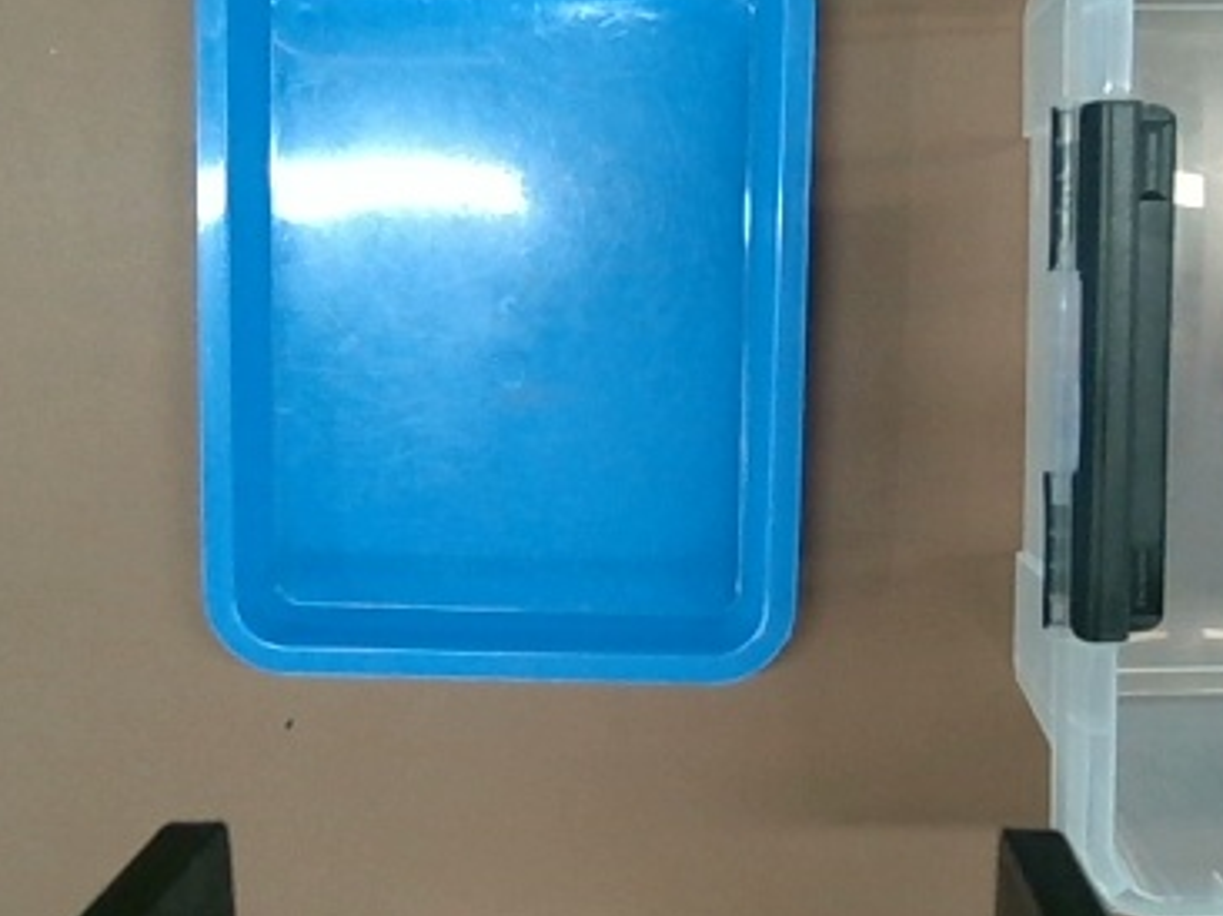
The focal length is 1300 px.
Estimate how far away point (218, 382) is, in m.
0.57
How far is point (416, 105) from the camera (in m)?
0.58
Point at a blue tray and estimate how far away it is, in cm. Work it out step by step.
Pixel: (502, 158)
Edges: (201, 288), (802, 304)
Apparent size = √((802 − 201)² + (304 − 288)²) = 601 px
Real size ≈ 26.3 cm
Depth = focal length × real size / apparent size = 1300 × 26.3 / 601 = 56.9 cm
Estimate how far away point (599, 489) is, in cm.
59.9
